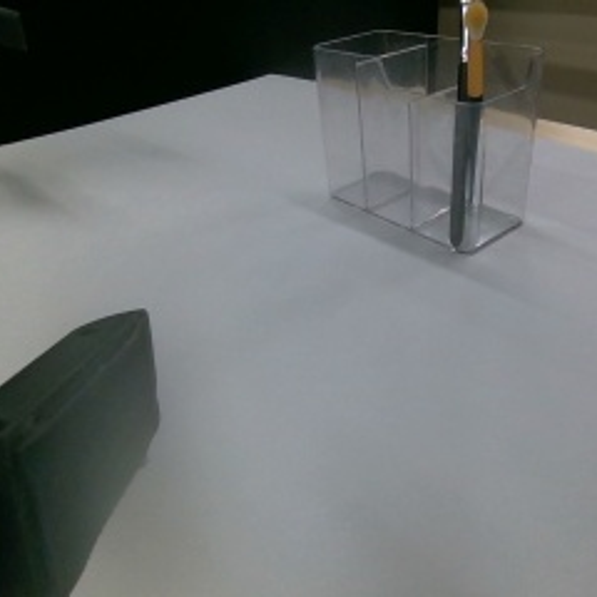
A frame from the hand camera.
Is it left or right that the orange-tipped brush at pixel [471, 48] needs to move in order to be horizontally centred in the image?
left
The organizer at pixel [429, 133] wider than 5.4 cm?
Yes
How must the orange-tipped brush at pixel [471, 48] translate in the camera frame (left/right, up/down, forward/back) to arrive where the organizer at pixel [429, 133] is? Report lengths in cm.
1.0 to the left, 2.0 down, 5.5 forward
